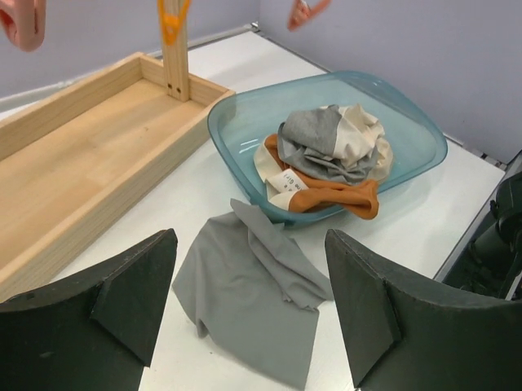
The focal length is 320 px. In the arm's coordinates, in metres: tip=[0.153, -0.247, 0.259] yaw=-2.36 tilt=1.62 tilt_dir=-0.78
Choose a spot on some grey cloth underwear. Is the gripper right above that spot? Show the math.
Grey cloth underwear: at (250, 292)
Going straight down, the gripper lands at: (235, 373)
Offset right in the picture ≈ 0.014 m
Offset up in the picture ≈ 0.091 m
Picture right, in the arm's axes = (cos(yaw), sin(yaw)) = (cos(-2.36), sin(-2.36)) = (-0.710, -0.704)
Picture up, in the arm's axes = (-sin(yaw), cos(yaw)) = (0.704, -0.710)
Move = offset right × picture right + offset up × picture up = 0.014 × (-0.710, -0.704) + 0.091 × (0.704, -0.710) = (0.054, -0.074) m
Goal = tip + move = (0.153, -0.247) + (0.054, -0.074) = (0.207, -0.321) m
Length of the move = √(0.054² + (-0.074)²) = 0.092 m
Lined up (within 0.02 m)? 0.092 ≥ 0.02, so no
